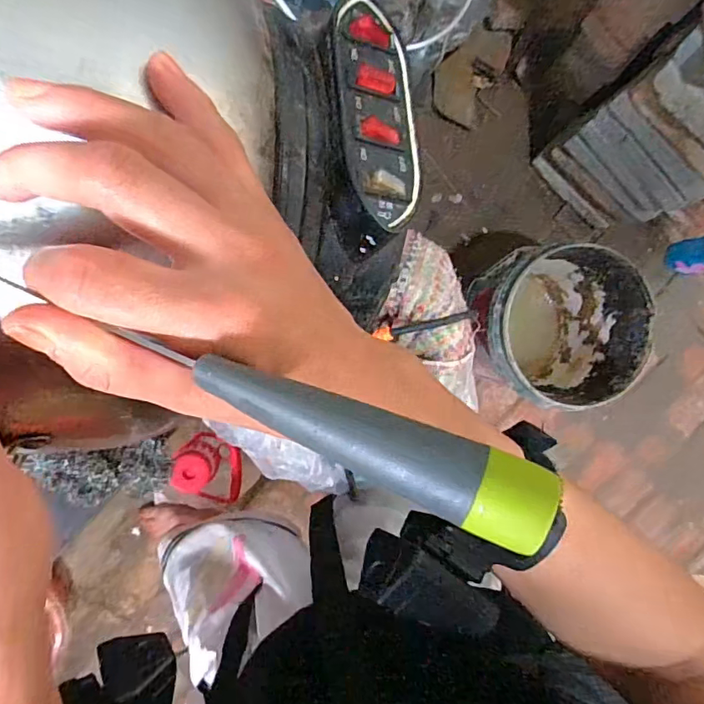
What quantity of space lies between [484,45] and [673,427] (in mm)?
1046

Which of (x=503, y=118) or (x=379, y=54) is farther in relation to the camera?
(x=503, y=118)

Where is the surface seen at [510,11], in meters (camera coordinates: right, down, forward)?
(0.332, -0.711, 1.083)

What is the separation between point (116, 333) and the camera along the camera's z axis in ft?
0.482

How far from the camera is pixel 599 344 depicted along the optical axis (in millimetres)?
1063

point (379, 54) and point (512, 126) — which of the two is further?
point (512, 126)

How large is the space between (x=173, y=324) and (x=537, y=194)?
1252mm

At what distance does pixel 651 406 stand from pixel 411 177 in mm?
1305

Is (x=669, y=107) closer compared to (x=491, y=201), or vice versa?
(x=669, y=107)

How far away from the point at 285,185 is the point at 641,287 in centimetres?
87.8

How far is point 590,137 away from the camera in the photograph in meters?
1.033

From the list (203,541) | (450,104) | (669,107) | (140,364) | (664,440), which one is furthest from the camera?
(664,440)

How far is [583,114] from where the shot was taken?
1.110 meters

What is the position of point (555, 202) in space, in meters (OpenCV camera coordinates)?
(0.495, -0.363, 1.247)

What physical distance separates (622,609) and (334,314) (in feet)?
0.608

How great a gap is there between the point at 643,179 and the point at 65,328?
108.6cm

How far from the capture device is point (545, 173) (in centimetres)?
123.6

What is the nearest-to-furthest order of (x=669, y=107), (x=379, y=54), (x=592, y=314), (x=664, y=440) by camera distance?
(x=379, y=54) < (x=669, y=107) < (x=592, y=314) < (x=664, y=440)

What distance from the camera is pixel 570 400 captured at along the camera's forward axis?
1.019 meters

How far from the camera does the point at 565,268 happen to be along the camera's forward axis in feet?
3.609

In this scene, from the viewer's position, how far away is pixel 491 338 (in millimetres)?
943

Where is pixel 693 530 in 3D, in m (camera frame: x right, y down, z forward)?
(0.928, 0.484, 1.370)

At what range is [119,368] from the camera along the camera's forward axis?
5.91 inches
